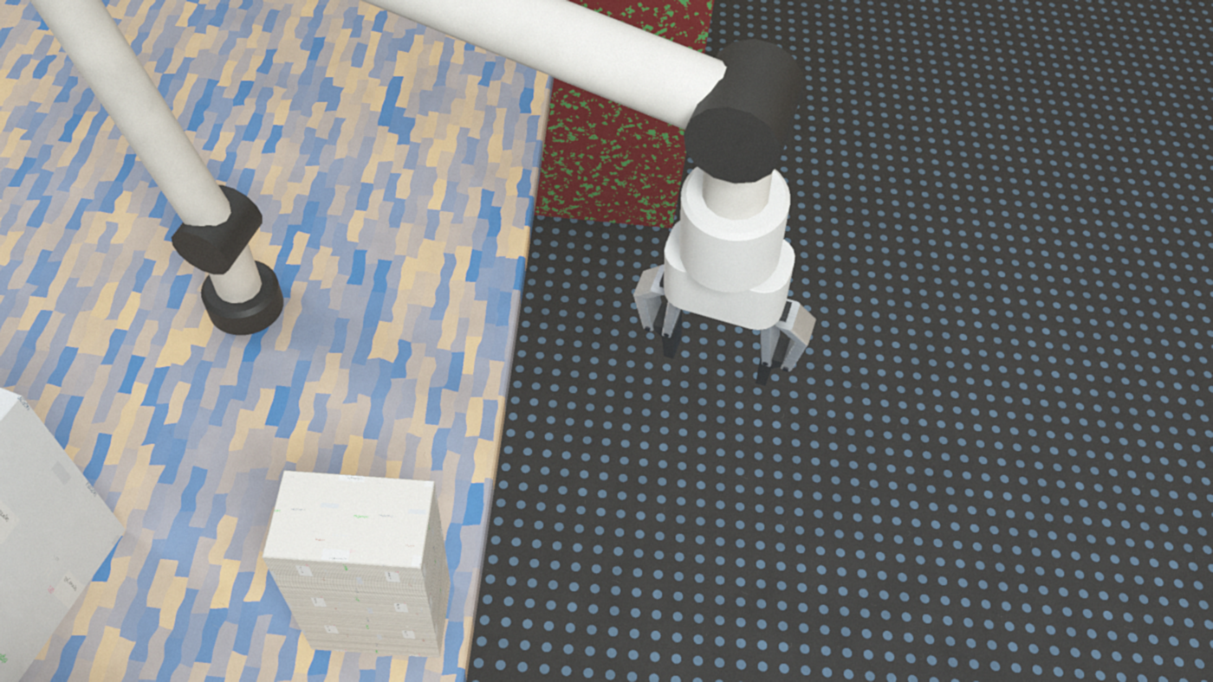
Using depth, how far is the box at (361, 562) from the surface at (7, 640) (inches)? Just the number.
11.8

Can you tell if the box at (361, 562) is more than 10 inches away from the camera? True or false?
True.

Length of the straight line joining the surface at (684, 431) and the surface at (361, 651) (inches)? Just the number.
37.4

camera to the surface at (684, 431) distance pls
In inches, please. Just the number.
66.0

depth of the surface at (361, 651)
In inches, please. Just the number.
31.0

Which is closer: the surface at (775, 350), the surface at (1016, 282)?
surface at (775, 350)

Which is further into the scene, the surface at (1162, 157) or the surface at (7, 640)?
surface at (1162, 157)

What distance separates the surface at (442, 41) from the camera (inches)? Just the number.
47.1

